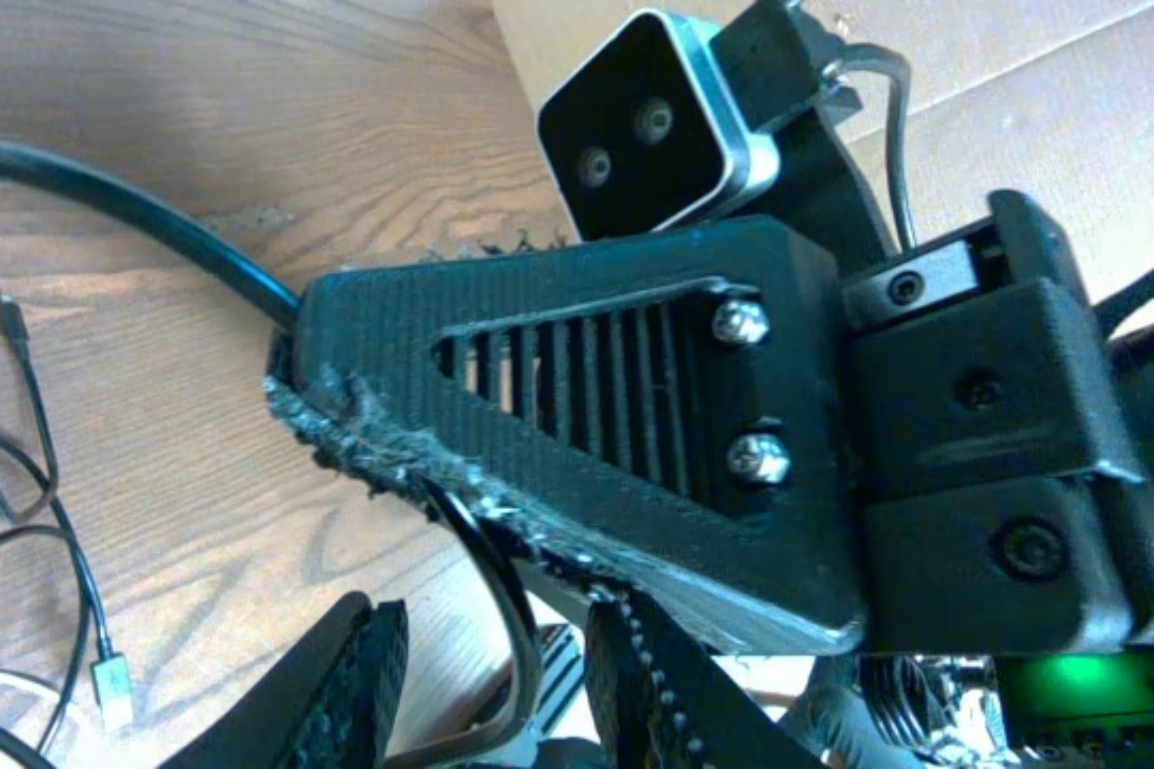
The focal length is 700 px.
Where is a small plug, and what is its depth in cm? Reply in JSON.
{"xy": [112, 671], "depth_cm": 37.4}
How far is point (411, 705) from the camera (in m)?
0.521
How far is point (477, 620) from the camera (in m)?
0.597
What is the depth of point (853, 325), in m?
0.114
